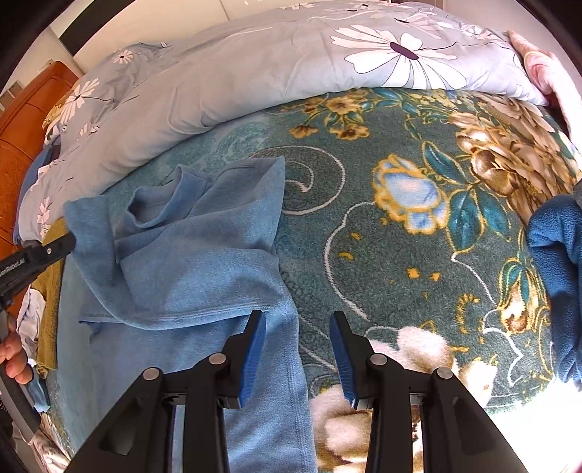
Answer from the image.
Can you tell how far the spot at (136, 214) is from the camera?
Roughly 9.9in.
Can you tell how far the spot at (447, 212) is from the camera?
Roughly 6.8in.
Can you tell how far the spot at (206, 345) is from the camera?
Roughly 6.3in.
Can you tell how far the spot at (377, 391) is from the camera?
Roughly 2.3in.
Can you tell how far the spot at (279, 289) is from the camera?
Roughly 6.3in.
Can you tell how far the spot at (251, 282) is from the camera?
Roughly 6.3in.
